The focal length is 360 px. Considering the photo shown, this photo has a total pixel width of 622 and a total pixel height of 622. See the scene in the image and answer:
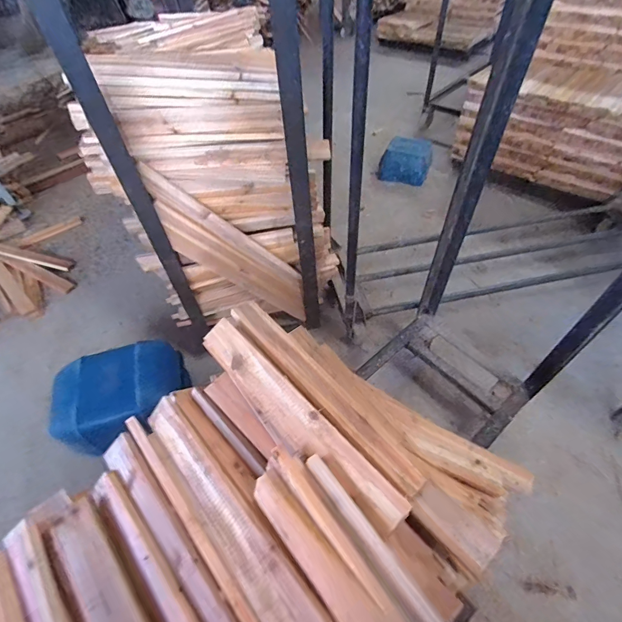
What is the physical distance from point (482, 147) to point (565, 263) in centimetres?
117.8

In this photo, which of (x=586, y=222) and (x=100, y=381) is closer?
(x=100, y=381)

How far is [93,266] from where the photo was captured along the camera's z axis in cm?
202.4

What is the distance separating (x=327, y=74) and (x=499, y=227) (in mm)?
1290

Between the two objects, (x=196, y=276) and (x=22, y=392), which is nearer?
(x=196, y=276)

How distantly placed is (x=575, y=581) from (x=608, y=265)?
1.27m

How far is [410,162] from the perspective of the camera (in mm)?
2326

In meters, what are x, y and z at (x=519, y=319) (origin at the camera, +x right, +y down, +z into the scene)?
(0.925, 0.043, 1.634)

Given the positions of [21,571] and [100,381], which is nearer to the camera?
[21,571]

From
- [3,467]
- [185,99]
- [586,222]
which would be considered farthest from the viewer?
[586,222]

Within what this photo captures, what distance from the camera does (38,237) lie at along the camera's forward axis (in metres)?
2.15

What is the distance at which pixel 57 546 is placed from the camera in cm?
60.4

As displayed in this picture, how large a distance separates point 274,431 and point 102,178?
0.79 meters

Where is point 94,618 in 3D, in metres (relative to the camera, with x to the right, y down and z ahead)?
(-0.339, 0.481, 0.542)

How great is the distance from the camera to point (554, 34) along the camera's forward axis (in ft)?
6.52

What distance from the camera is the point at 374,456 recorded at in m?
0.60

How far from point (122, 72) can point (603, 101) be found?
6.556ft

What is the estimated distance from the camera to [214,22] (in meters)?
1.81

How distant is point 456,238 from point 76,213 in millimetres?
2364

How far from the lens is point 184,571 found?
1.901 ft

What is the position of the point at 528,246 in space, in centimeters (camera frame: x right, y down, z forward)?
(111.0, -32.6, 189.7)

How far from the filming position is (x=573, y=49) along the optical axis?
197.3 centimetres

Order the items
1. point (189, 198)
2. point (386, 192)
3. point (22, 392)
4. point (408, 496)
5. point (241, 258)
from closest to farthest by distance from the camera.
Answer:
point (408, 496), point (189, 198), point (241, 258), point (22, 392), point (386, 192)
